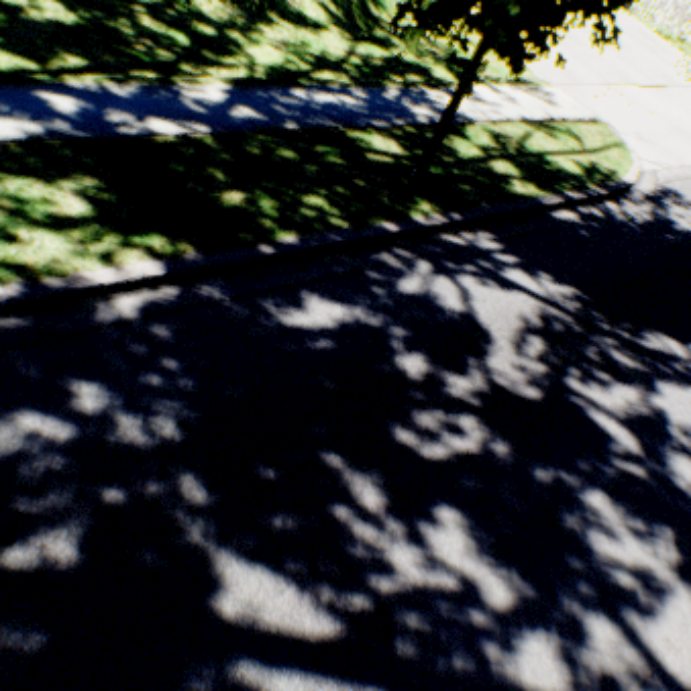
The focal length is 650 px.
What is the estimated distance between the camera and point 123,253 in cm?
552

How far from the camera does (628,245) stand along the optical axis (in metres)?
9.56

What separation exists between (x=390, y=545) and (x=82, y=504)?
207 cm

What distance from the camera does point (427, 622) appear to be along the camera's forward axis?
14.4 feet

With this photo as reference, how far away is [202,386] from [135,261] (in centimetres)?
135

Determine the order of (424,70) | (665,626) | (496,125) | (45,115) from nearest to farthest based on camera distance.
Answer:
(665,626), (45,115), (496,125), (424,70)

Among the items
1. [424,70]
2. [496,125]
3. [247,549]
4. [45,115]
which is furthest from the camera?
[424,70]

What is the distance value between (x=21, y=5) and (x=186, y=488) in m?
7.37

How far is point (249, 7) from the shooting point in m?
10.7

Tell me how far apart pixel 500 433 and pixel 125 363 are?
127 inches

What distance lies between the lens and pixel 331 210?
7.19 m

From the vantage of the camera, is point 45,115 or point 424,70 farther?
point 424,70

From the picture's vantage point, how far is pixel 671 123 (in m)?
14.7

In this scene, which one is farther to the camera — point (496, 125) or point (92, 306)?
point (496, 125)

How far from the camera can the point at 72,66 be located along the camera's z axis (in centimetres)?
758

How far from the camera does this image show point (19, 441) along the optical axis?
4.16 meters

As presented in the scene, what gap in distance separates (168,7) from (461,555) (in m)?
9.05

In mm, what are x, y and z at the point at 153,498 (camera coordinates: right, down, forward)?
(-1257, 972, 4246)

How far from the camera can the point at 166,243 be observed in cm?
581

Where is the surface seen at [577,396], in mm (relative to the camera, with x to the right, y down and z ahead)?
(2240, 462, 6630)

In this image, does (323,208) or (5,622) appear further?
(323,208)

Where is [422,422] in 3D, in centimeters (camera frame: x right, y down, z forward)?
(62, 62, 561)

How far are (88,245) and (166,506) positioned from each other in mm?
2477
